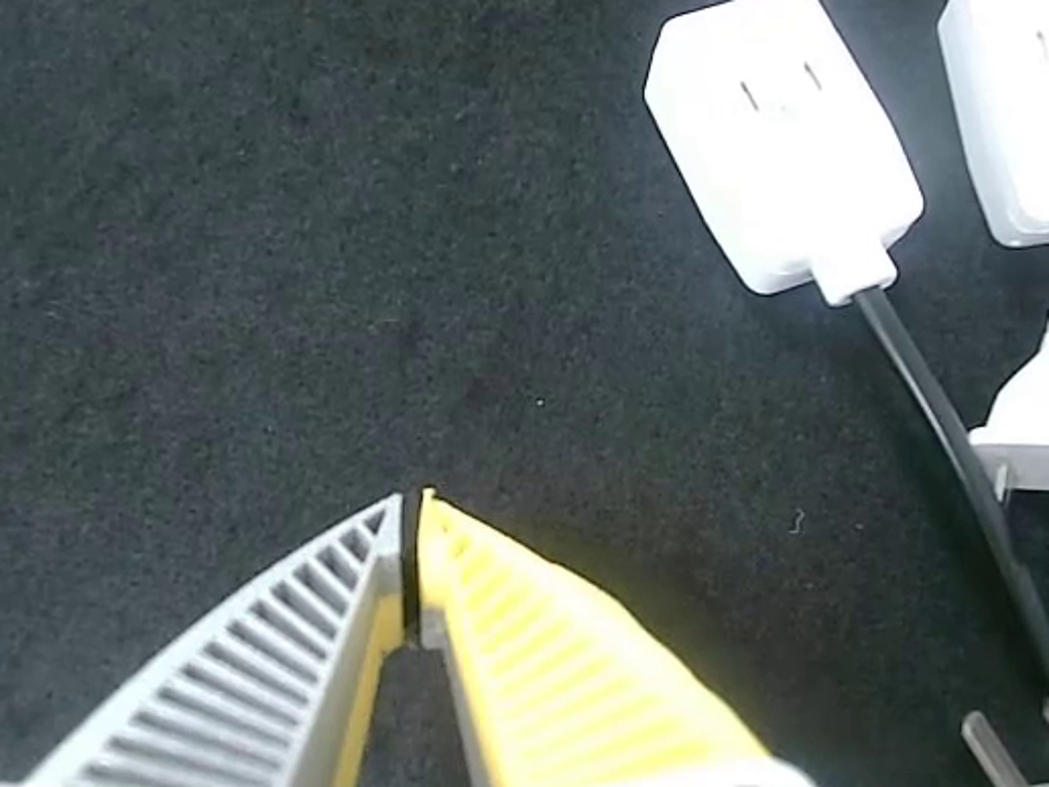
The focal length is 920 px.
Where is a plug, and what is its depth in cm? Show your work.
Pixel: (771, 118)
Edges: (714, 6), (857, 292)
Size in the image = √((857 − 714)² + (292 − 6)²) = 320 px
Physical size ≈ 5.5 cm
Distance = focal length × physical size ÷ size in the image = 920 × 5.5 ÷ 320 = 15.8 cm
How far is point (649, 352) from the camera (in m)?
0.164
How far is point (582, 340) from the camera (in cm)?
16.5
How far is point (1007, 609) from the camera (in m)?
0.151
